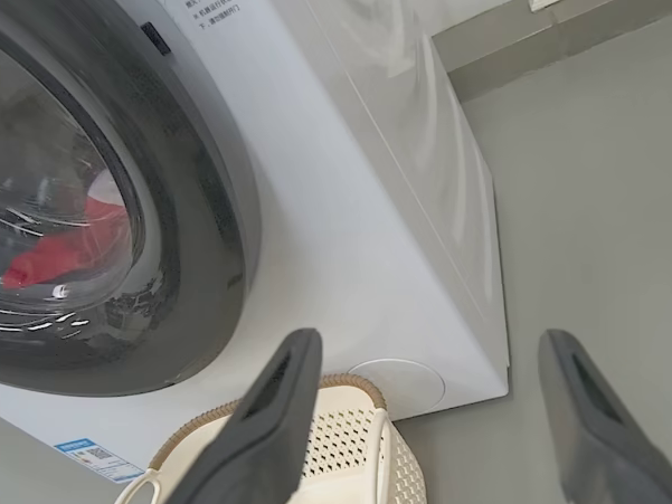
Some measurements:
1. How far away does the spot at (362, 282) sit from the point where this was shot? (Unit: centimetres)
48.5 centimetres
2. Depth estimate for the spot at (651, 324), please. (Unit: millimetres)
560 millimetres
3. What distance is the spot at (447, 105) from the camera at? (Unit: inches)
29.3 inches
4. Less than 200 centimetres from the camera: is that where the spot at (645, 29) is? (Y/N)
Y
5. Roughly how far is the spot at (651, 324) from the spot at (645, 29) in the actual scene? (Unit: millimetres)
745 millimetres
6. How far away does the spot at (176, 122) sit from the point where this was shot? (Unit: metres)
0.355 metres
